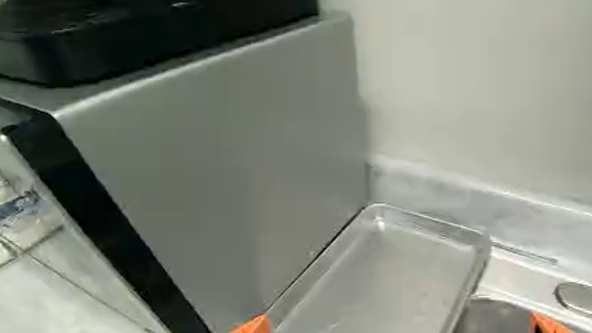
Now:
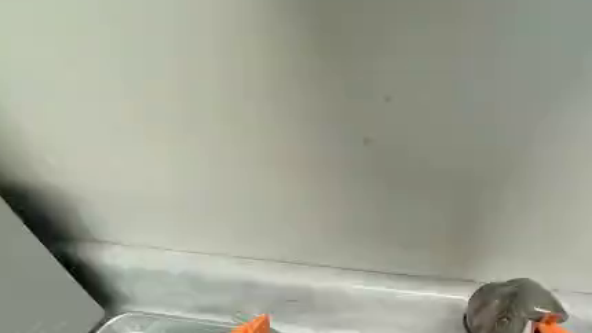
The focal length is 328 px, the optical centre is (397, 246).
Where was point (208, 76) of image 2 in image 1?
[540, 29]
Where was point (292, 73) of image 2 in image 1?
out of view
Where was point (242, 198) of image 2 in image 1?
[509, 126]
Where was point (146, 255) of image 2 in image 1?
[405, 164]
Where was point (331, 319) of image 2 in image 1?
[535, 237]
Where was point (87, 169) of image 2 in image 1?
[399, 92]
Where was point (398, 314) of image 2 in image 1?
out of view
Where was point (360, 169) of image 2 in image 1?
out of view
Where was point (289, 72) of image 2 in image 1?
out of view
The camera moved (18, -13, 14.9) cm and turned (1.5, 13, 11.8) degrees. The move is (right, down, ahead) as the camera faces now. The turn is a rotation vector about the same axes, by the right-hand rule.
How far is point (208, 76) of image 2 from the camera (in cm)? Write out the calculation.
Match in image 1: (540, 29)
Lens distortion: small
Without the rotation = (540, 29) rotated by (-1.5, -13, -11.8) degrees = (415, 37)
Parallax in x = 415 - 208 = 207 px
Pixels from centre = 415 - 397 = 18 px
Depth = (focal length * move right - pixels from centre * move ahead) / parallax = (328 * 18 - 18 * 14.9) / 207 = (5904 - 268.2) / 207 = 5635.8 / 207 = 27.2 cm
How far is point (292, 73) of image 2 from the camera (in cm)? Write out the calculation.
Match in image 1: out of view, so can't triangulate
Estimated depth: about 25.9 cm
